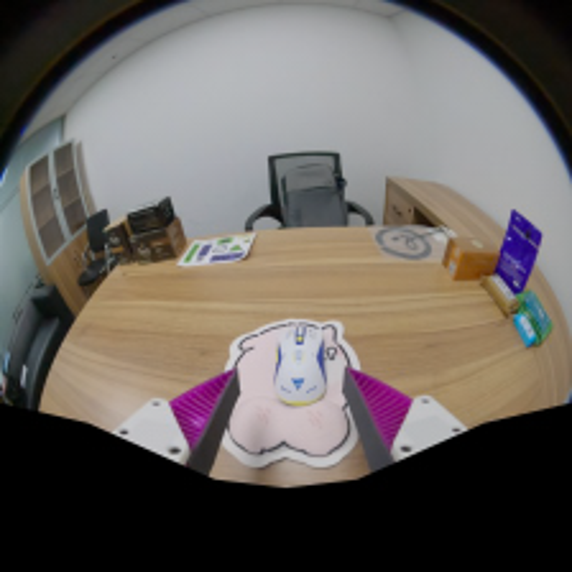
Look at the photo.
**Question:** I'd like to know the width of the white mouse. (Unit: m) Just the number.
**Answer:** 0.056

